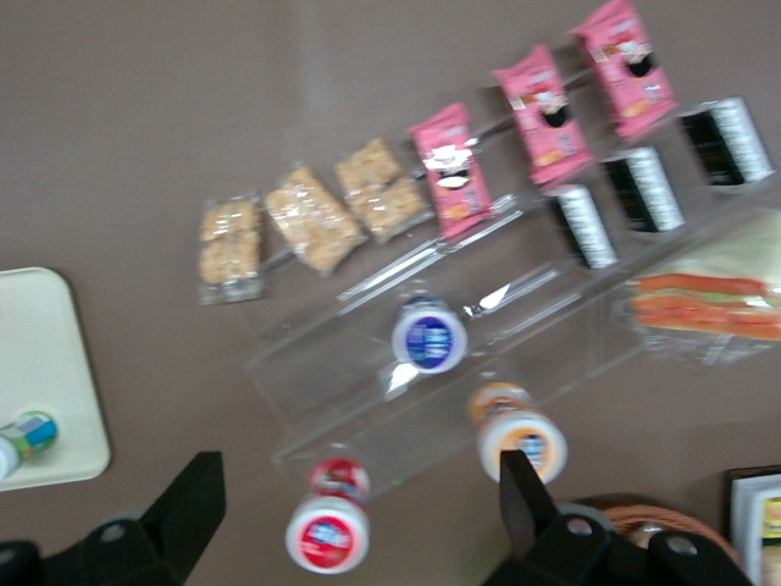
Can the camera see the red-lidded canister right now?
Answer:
yes
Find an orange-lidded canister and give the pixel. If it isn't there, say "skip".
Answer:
x=524, y=441
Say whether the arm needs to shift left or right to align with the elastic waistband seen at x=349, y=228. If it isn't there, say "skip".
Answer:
skip
